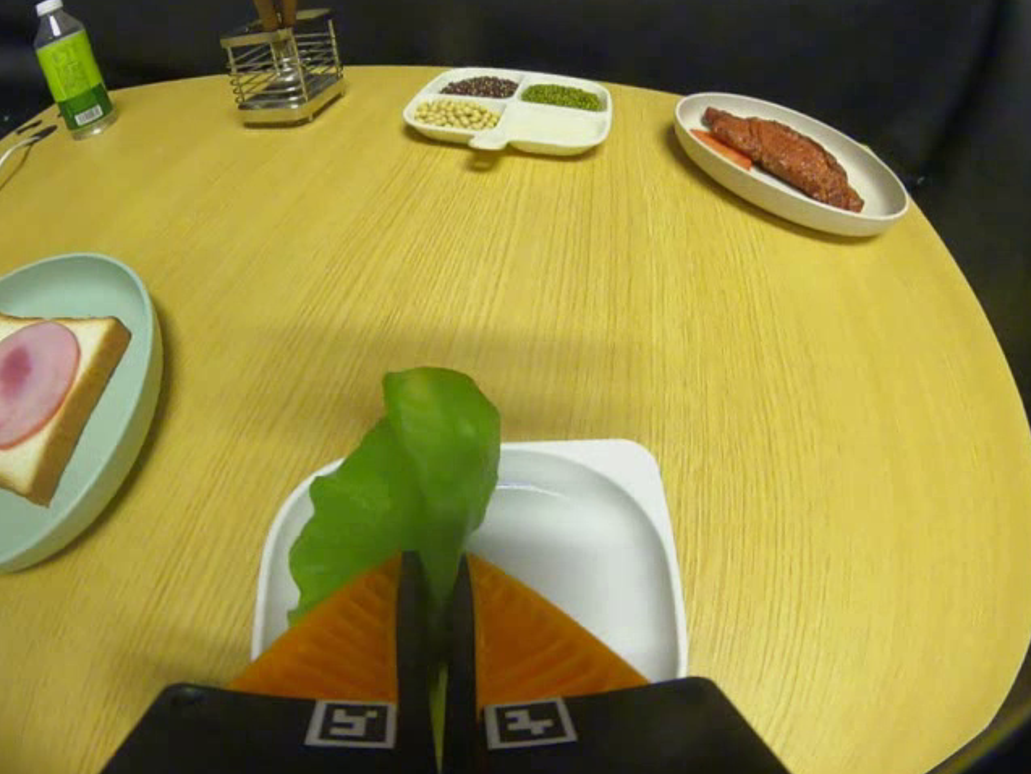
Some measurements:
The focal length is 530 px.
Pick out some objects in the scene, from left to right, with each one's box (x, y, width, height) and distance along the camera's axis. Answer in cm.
- metal wire utensil holder: [220, 8, 125, 117]; 37.7 cm
- white divided tray: [405, 68, 208, 87]; 36.0 cm
- brown cooked meat: [702, 107, 161, 105]; 30.5 cm

